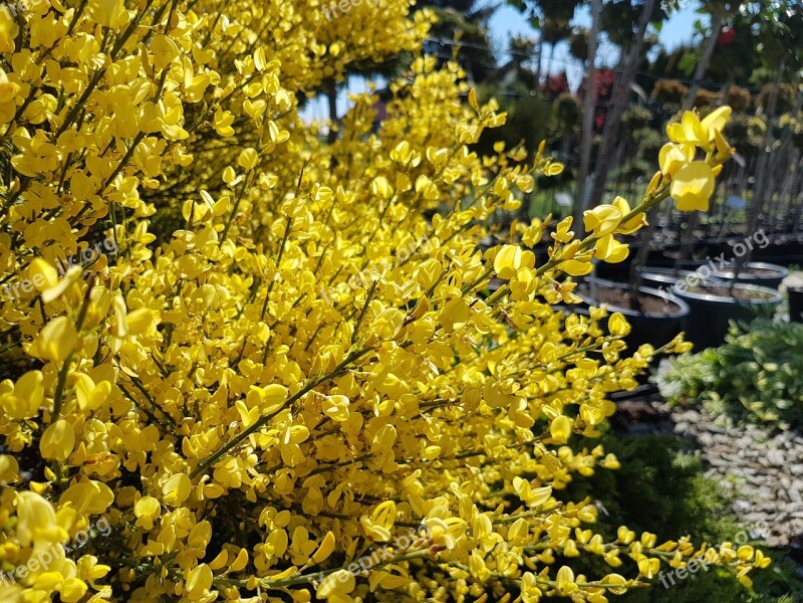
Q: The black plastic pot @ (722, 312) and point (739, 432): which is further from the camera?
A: black plastic pot @ (722, 312)
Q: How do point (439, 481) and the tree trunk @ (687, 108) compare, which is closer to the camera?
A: point (439, 481)
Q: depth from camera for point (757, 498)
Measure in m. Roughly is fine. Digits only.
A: 2.2
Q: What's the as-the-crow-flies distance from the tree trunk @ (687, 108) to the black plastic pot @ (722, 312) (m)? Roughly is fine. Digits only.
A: 0.8
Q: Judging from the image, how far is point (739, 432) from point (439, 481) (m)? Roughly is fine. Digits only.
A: 1.6
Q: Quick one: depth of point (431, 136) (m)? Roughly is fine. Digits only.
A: 2.0
